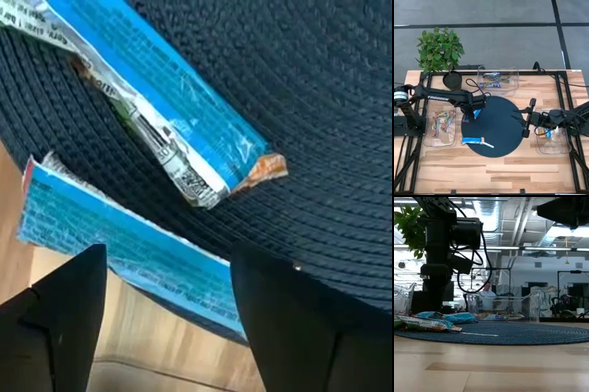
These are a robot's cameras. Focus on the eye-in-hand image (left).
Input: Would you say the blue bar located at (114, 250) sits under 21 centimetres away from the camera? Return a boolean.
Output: True
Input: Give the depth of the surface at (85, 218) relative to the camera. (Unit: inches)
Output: 5.2 inches
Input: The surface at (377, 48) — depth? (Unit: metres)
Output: 0.137 metres
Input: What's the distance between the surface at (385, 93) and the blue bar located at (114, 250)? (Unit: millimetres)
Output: 117 millimetres
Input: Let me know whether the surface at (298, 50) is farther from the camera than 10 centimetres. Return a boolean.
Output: True
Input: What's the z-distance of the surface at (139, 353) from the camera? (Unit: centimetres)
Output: 17.6 centimetres
